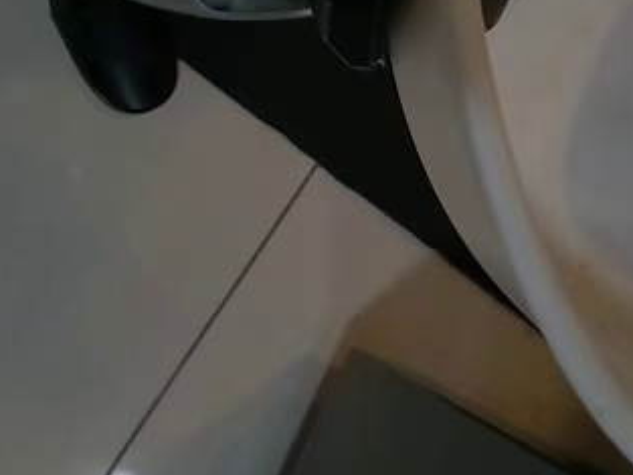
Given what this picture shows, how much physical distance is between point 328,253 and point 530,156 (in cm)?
55.1

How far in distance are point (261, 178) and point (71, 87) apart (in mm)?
164

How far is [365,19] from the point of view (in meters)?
0.082

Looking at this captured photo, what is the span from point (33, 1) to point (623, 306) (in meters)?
0.541

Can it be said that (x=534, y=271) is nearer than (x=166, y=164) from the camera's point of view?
Yes

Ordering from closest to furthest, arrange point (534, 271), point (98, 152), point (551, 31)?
point (534, 271) < point (551, 31) < point (98, 152)

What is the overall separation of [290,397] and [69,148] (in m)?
0.265

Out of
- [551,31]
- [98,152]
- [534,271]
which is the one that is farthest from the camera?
[98,152]

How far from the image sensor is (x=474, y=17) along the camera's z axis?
0.228 feet

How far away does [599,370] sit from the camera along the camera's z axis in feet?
0.253

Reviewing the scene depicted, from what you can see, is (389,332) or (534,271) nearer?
(534,271)

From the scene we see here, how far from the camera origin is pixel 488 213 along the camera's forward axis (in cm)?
7.4

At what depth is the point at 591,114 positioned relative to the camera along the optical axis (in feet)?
0.424

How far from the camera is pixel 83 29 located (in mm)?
560

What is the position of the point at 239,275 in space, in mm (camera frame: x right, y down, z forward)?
(-61, 30, 650)

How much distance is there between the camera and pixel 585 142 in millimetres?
129

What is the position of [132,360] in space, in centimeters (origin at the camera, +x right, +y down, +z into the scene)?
(-14.1, 9.4, 62.6)

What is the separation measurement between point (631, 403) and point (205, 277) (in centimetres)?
57.2

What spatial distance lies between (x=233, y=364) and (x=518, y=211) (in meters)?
0.595

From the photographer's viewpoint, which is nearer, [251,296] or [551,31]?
[551,31]

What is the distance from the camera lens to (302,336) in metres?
0.669

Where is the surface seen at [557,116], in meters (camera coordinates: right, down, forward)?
(0.038, -0.019, 0.126)

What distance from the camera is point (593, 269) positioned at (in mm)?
128
